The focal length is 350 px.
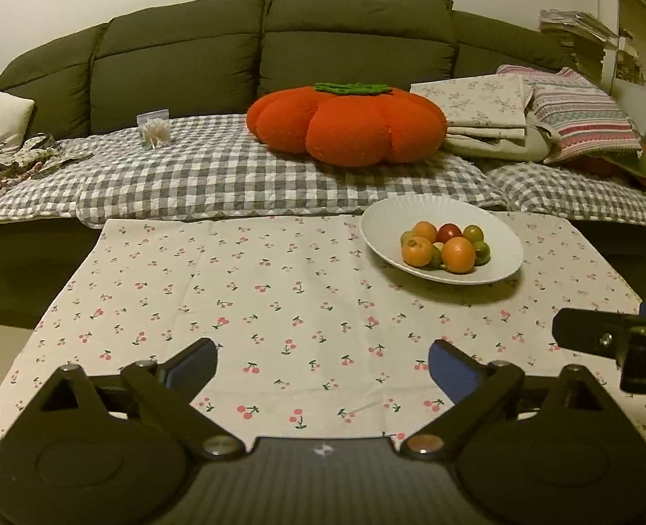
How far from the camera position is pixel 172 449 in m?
0.055

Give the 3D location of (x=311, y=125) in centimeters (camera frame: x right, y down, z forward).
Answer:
(-1.8, -20.5, 49.2)

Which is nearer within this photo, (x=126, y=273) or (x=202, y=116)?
(x=126, y=273)

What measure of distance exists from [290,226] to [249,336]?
209 millimetres

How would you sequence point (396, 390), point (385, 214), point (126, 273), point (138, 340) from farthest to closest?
point (385, 214) → point (126, 273) → point (138, 340) → point (396, 390)

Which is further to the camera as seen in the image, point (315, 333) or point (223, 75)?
point (223, 75)

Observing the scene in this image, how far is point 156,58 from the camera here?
2.762 ft

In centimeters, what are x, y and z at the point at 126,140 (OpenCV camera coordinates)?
(-52.3, -32.5, 77.6)

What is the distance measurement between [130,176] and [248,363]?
15.81 inches

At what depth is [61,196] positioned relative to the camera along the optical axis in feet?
1.627

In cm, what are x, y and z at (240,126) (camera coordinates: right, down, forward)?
(-20.1, -33.3, 78.8)

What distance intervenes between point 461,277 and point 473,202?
20.8cm

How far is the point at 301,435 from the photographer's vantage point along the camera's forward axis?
0.240m

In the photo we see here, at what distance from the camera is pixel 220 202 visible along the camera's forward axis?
0.498 metres

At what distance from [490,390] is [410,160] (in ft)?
1.667

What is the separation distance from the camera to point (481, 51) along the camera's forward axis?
2.870 feet

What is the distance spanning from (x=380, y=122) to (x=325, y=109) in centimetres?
8.7

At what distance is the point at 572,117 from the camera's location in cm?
59.5

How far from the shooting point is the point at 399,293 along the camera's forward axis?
37.8 centimetres

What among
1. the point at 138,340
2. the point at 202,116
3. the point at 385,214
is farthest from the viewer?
the point at 202,116

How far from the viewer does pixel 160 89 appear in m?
0.865

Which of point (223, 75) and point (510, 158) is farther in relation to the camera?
point (223, 75)

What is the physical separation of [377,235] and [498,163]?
1.466 feet
